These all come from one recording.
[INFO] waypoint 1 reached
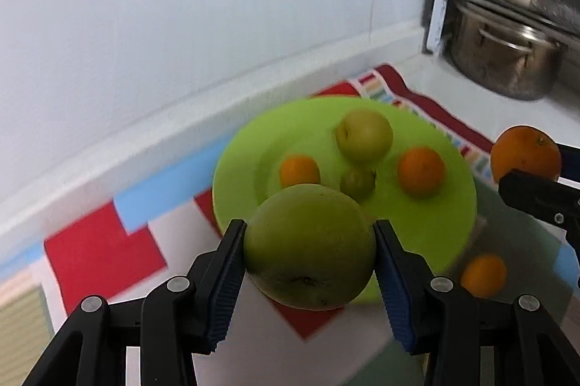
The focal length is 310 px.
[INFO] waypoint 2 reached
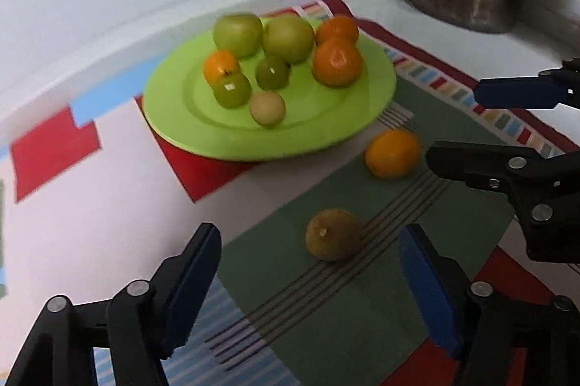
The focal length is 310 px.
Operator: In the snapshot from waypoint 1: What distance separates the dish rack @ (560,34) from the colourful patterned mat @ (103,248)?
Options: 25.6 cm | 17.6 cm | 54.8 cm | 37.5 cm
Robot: 54.8 cm
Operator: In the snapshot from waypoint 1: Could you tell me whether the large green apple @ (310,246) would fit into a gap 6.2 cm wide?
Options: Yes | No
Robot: Yes
